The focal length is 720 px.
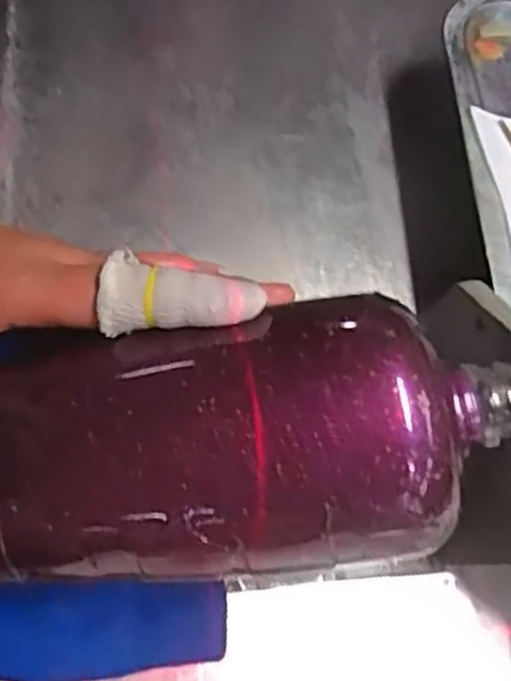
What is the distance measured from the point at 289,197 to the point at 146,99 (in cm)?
10.1

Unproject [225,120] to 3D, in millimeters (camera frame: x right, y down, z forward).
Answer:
(-17, -124, 390)

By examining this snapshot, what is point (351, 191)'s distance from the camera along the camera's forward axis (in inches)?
15.19

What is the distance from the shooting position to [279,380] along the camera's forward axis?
219 mm

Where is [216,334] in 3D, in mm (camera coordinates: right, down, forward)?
(-13, -2, 237)

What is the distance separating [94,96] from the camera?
38.3 cm

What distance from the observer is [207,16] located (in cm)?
42.2

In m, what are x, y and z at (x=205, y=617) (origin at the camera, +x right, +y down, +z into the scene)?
(-0.020, 0.100, 0.291)

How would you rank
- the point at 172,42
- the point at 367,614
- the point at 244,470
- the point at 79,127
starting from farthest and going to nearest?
the point at 172,42 → the point at 79,127 → the point at 367,614 → the point at 244,470

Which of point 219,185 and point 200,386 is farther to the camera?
point 219,185

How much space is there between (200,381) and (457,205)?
30.2cm

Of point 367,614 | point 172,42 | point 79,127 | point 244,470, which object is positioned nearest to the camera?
point 244,470

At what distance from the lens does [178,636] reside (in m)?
0.29

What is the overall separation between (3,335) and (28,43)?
219 millimetres

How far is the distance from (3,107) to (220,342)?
0.736ft

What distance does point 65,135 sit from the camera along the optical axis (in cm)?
37.6

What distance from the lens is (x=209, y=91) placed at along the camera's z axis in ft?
1.29

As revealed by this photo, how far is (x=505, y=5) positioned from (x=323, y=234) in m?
0.15

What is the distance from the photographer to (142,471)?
0.22m

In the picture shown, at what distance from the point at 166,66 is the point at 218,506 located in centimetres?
28.2

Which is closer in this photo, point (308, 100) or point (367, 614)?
point (367, 614)

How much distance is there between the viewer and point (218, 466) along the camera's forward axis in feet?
0.72
